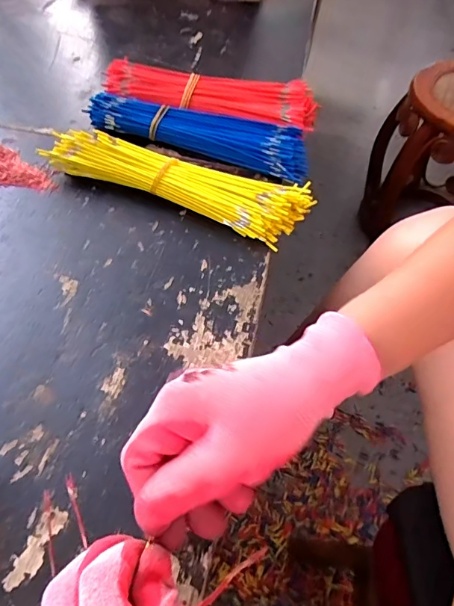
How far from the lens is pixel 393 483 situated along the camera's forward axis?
34.90 inches

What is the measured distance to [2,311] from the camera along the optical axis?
0.359 metres

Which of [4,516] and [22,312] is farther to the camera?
[22,312]

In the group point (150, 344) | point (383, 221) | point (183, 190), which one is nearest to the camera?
point (150, 344)

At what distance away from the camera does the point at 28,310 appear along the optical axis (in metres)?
0.362

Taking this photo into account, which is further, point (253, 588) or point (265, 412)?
point (253, 588)

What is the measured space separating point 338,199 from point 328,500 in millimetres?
806

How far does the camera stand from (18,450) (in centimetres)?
30.2

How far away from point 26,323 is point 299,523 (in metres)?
0.661

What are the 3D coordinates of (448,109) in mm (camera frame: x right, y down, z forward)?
(445, -391, 910)

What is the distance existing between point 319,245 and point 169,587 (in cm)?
110.7

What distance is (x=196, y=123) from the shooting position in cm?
48.6

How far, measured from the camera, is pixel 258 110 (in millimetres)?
505

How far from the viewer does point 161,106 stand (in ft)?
1.627

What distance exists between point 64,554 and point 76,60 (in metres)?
0.597

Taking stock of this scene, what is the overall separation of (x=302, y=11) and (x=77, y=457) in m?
0.782

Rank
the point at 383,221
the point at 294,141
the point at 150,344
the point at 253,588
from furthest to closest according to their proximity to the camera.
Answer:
the point at 383,221
the point at 253,588
the point at 294,141
the point at 150,344

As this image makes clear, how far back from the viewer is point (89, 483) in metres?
0.290

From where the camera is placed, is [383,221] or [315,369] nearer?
[315,369]

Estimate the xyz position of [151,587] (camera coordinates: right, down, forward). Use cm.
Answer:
(-3.5, 13.0, 21.1)

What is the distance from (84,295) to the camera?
37.4cm

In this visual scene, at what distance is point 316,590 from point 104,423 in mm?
607

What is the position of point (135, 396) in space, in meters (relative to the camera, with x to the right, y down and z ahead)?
(-0.067, 0.067, 0.327)
